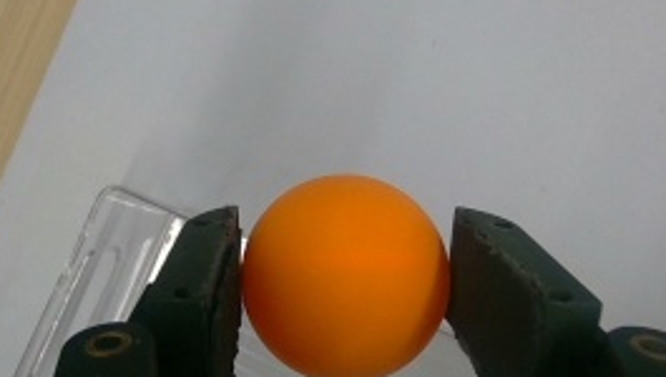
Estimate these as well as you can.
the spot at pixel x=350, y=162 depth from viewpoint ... 32.8cm
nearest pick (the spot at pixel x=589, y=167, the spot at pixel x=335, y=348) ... the spot at pixel x=335, y=348
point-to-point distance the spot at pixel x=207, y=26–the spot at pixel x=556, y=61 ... 21.5cm
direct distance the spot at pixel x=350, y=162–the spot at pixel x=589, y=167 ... 13.1cm
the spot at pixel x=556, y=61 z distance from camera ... 31.7cm
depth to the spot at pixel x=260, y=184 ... 33.6cm
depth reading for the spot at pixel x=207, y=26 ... 36.0cm
